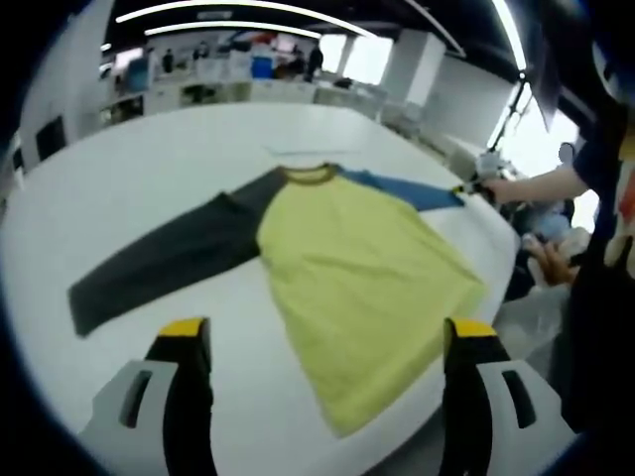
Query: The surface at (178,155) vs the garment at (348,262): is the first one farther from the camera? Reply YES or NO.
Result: YES
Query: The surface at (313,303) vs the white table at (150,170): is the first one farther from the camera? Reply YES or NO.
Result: NO
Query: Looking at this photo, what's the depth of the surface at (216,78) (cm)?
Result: 153.8 cm
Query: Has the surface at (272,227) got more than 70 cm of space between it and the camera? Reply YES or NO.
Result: NO
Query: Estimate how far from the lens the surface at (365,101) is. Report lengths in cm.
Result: 230.1 cm
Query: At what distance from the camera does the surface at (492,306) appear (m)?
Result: 0.295 m
